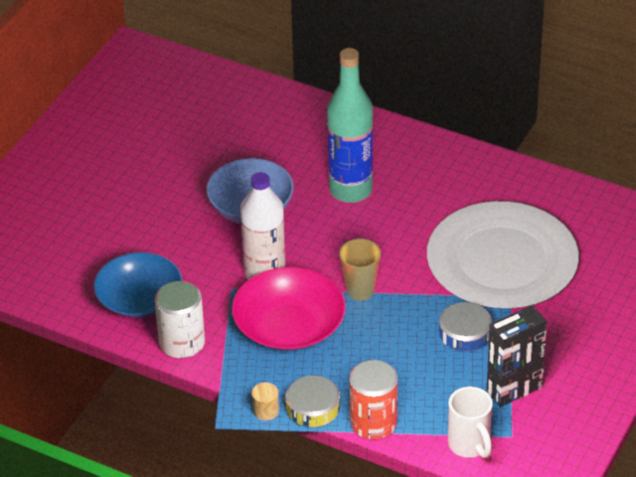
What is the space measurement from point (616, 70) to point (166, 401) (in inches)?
56.99

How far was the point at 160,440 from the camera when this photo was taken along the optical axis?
4.70m

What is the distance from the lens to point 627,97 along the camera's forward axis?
17.781ft

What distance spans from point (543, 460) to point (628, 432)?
155 mm

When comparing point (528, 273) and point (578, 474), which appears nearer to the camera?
point (578, 474)

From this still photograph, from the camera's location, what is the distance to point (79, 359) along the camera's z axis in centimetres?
465.9

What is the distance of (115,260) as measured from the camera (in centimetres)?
386.8

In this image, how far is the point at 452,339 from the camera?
12.262 feet

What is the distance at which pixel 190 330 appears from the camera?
371.1 centimetres

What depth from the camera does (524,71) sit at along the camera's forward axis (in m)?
5.15

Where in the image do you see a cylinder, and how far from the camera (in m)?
[265,400], 3.628 m

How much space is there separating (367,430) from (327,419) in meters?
0.07

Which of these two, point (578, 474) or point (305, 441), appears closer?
point (578, 474)

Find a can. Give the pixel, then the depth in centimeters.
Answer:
[180, 319], 368.7 centimeters

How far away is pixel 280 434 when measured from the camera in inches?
185.08

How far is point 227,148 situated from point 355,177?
0.895 feet

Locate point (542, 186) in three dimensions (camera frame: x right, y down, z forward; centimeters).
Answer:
(38.9, -9.1, 402.9)

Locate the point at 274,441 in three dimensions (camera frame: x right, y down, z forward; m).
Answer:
(-0.087, 0.410, 4.688)

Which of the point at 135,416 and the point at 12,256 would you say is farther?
the point at 135,416
